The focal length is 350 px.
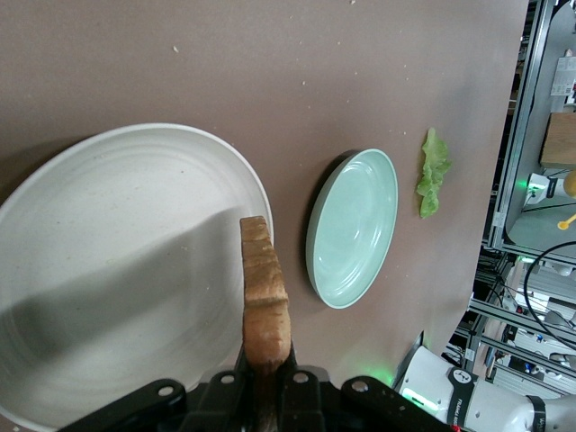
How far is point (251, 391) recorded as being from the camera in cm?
12.5

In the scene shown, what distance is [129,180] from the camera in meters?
0.21

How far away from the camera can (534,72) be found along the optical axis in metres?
1.64

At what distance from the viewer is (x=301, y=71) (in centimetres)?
32.3

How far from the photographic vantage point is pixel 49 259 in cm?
18.5

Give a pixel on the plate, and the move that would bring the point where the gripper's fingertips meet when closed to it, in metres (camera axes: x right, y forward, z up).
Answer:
(118, 270), offset (-0.098, 0.054, 0.030)

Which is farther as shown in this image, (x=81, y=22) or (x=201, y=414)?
(x=81, y=22)

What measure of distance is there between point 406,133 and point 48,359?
0.52 m

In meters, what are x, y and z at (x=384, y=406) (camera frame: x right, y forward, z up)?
(0.027, 0.100, -0.054)

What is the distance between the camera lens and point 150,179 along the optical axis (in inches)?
8.80

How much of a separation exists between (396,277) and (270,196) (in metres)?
0.41

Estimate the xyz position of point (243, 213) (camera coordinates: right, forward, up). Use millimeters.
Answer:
(-39, 289, 5)

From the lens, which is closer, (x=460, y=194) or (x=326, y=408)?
(x=326, y=408)

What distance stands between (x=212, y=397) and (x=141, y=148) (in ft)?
0.52

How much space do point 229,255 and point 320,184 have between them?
148 millimetres

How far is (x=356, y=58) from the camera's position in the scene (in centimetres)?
39.1

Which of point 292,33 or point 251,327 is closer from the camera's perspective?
point 251,327

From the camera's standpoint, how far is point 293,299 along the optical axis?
39.8cm
